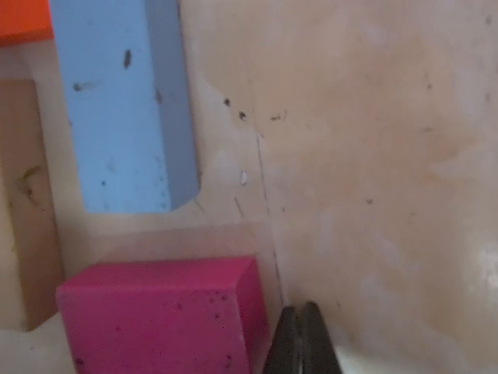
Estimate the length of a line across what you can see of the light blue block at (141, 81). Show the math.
True size ≈ 3.2 cm
Opposite edges: (65, 93), (186, 75)
Apparent size = sqrt((186 - 65)^2 + (93 - 75)^2) = 122 px
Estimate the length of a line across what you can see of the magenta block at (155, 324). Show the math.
True size ≈ 6.2 cm
Opposite edges: (65, 329), (267, 319)
Apparent size = sqrt((267 - 65)^2 + (329 - 319)^2) = 202 px
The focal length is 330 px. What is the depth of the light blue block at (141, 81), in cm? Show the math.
Depth = focal length * true size / apparent size = 330 * 3.2 / 122 = 8.7 cm
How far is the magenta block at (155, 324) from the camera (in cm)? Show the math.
Depth = focal length * true size / apparent size = 330 * 6.2 / 202 = 10.1 cm
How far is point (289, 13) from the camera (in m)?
0.09
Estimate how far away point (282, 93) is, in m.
0.09
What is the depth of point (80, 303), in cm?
10.0
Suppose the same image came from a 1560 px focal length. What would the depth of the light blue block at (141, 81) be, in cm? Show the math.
Depth = focal length * true size / apparent size = 1560 * 3.2 / 122 = 40.9 cm
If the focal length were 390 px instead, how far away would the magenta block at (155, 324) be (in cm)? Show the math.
Depth = focal length * true size / apparent size = 390 * 6.2 / 202 = 12.0 cm
